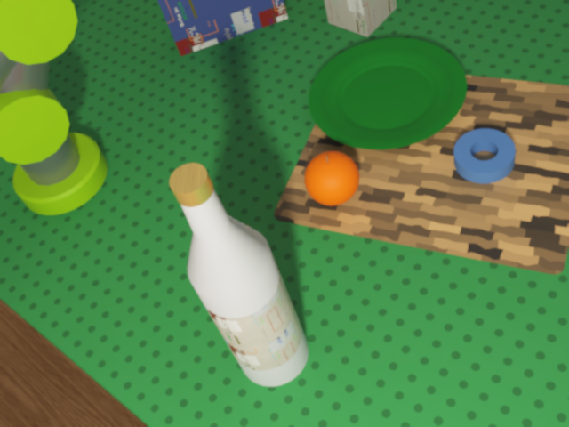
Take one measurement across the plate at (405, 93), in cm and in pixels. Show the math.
Actual span ≈ 20.8 cm
Opposite edges: (309, 93), (466, 93)
Span in the image = 466 − 309 = 157 px
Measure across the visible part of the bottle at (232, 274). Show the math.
Actual span ≈ 7.2 cm
Opposite edges: (198, 292), (272, 255)
Span in the image = √((272 − 198)² + (292 − 255)²) = 83 px
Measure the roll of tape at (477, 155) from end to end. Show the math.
Actual span ≈ 7.0 cm
Opposite edges: (453, 155), (515, 155)
Span in the image = 515 − 453 = 62 px
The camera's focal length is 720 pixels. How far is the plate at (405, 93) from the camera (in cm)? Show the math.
Depth = focal length × actual span / span in the image = 720 × 20.8 / 157 = 95.4 cm
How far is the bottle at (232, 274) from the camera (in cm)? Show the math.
Depth = focal length × actual span / span in the image = 720 × 7.2 / 83 = 62.5 cm
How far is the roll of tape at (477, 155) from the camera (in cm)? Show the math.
Depth = focal length × actual span / span in the image = 720 × 7.0 / 62 = 81.3 cm
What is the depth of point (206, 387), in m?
0.77
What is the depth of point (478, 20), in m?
1.03
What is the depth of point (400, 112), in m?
0.95
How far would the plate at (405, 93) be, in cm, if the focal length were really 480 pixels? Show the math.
Depth = focal length × actual span / span in the image = 480 × 20.8 / 157 = 63.6 cm
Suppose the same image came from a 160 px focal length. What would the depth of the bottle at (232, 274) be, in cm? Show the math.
Depth = focal length × actual span / span in the image = 160 × 7.2 / 83 = 13.9 cm
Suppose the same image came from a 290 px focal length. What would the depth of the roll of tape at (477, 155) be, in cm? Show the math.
Depth = focal length × actual span / span in the image = 290 × 7.0 / 62 = 32.7 cm
